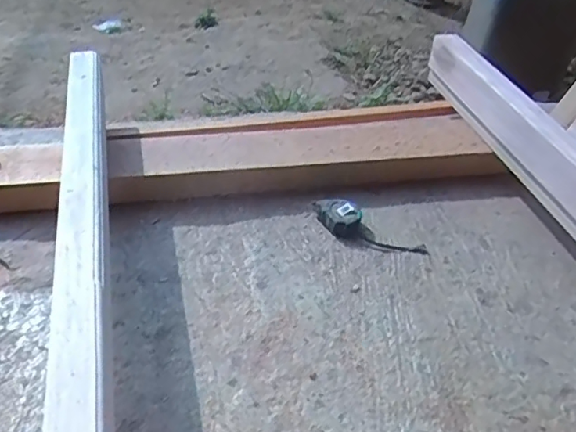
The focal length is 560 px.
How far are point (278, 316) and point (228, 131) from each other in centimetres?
39.9

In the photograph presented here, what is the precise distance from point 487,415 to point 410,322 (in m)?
0.162

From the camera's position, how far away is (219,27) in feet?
6.047

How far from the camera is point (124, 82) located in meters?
1.515

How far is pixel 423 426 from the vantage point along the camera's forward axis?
0.696 meters

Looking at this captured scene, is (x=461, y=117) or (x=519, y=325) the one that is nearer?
(x=519, y=325)

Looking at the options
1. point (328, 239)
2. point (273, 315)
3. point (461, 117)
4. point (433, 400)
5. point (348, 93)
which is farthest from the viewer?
point (348, 93)

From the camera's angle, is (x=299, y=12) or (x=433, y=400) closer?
(x=433, y=400)

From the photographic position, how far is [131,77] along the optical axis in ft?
5.037

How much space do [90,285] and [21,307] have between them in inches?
10.00

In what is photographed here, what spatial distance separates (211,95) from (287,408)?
3.199ft

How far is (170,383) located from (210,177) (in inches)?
14.77

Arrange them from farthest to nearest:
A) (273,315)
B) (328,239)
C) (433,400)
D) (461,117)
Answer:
(461,117)
(328,239)
(273,315)
(433,400)

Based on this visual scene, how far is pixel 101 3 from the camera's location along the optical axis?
6.758 ft

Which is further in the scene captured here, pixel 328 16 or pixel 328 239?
pixel 328 16

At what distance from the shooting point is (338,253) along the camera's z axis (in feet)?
3.000

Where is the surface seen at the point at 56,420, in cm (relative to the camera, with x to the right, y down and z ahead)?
(-20.9, 18.5, 50.7)

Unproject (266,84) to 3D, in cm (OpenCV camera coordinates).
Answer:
(-5.8, -35.9, 151.8)

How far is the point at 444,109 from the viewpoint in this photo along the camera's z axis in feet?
3.877

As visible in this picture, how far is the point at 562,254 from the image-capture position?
3.093 ft

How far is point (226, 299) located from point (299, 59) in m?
1.011

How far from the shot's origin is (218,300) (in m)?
0.834

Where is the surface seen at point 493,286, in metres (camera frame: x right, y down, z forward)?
(0.326, 0.111, 0.883)
